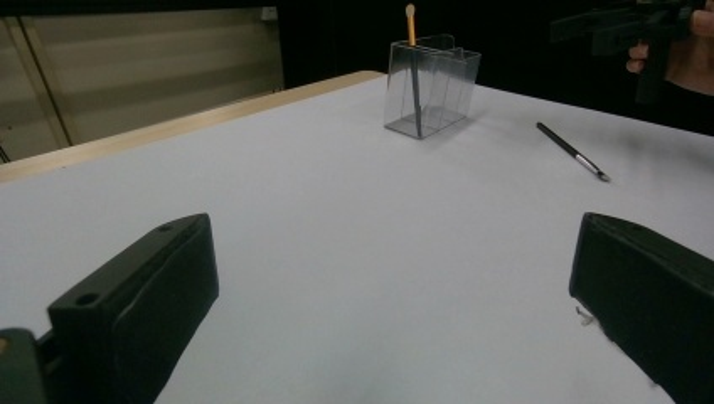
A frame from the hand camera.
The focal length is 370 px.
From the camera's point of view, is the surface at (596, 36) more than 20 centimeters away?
Yes.
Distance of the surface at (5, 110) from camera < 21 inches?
No.
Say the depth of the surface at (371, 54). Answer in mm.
1251 millimeters.
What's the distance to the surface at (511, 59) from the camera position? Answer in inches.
35.6 inches.
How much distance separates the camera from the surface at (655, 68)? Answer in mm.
400 millimeters.
